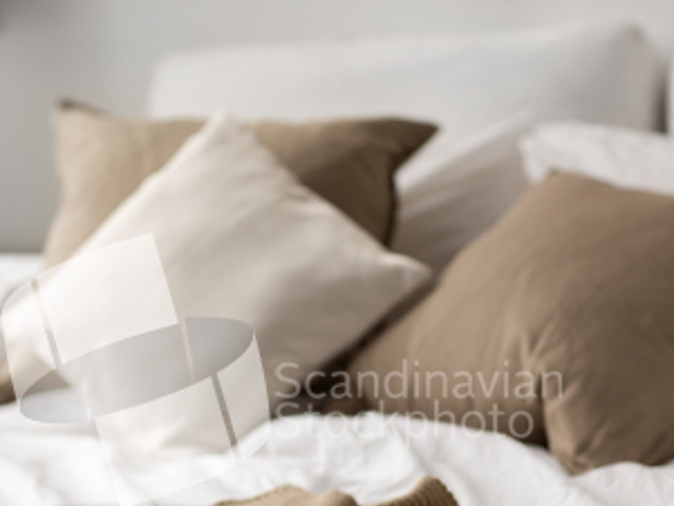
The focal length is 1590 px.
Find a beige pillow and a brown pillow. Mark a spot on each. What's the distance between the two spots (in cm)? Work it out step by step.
Beige pillow: at (251, 254), depth ≈ 160.6 cm
Brown pillow: at (148, 146), depth ≈ 184.4 cm
Gap across the image ≈ 18.8 cm
Depth gap = 184.4 - 160.6 = 23.8 cm
Total distance = √(gap across the image² + depth gap²) = √(18.8² + 23.8²) = 30.3 cm
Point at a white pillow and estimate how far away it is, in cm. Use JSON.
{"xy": [435, 95], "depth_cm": 192.9}
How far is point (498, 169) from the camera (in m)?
1.801
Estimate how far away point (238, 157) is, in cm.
170.2
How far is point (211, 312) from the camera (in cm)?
156.7
